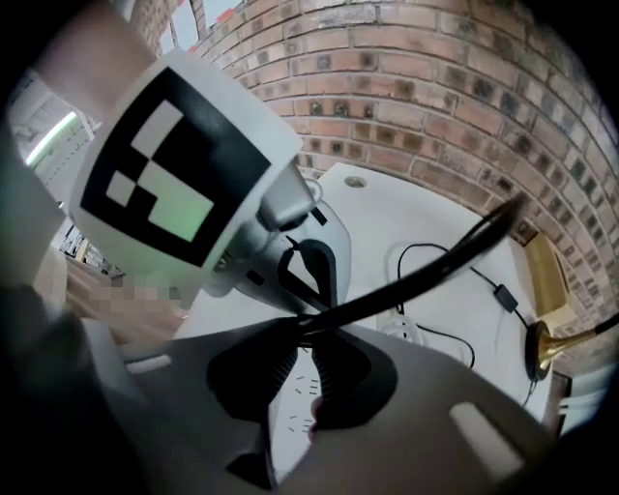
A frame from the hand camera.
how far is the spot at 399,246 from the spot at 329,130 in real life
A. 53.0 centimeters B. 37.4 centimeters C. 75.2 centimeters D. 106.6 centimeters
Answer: B.
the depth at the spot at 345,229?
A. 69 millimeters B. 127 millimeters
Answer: B.
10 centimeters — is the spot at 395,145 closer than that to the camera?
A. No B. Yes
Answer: A.
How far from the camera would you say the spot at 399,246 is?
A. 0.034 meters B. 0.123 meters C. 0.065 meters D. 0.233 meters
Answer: D.
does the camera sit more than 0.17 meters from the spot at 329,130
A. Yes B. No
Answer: A.
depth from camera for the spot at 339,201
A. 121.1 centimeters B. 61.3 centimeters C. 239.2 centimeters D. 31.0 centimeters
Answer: D.
